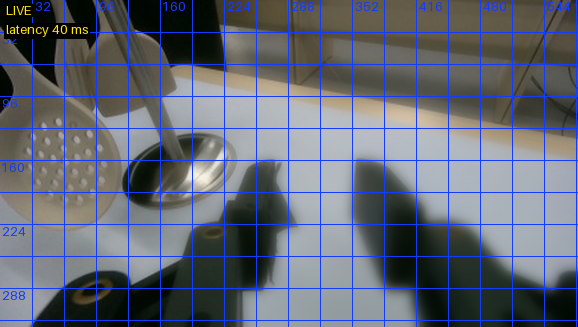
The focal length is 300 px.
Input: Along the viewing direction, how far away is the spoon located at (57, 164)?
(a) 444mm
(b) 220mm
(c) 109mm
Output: (b)
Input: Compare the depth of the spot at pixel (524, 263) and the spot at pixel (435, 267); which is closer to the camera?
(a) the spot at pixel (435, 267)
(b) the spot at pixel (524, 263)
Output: (a)
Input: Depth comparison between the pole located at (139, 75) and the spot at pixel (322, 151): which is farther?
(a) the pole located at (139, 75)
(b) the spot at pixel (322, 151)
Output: (b)
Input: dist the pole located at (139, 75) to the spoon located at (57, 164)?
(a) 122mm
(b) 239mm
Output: (a)
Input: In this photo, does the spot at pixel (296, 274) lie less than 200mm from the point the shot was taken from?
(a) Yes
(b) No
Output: (b)
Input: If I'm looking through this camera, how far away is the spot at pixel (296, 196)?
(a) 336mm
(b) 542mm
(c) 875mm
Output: (a)
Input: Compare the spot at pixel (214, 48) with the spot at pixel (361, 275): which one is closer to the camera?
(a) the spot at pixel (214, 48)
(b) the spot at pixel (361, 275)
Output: (b)
